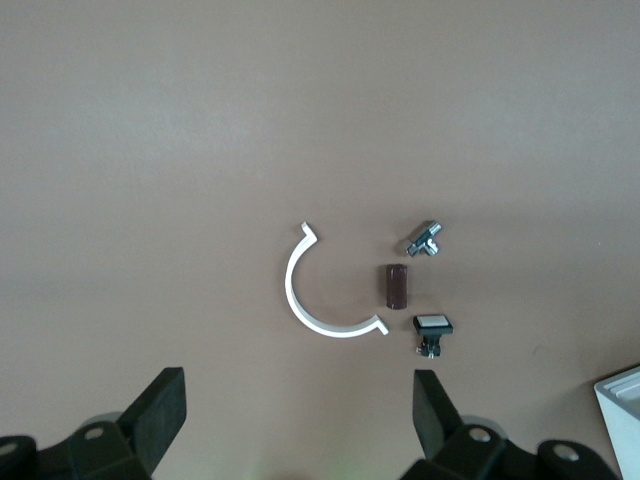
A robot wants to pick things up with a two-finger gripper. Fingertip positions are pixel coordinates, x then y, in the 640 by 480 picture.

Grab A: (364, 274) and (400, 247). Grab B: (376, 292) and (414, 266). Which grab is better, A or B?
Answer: B

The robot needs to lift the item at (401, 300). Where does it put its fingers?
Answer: [[378, 285], [410, 283]]

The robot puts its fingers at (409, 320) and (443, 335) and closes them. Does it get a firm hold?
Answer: Yes

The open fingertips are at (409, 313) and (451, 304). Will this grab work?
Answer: No

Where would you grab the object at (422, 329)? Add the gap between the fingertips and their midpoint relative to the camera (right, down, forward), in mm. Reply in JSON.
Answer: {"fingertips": [[413, 335], [455, 325]], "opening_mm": 63, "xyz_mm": [167, 129, 580]}

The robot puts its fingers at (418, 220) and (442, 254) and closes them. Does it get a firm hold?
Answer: Yes

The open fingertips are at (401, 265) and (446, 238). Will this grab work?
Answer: No

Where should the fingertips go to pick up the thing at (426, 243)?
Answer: [[412, 227], [436, 257]]

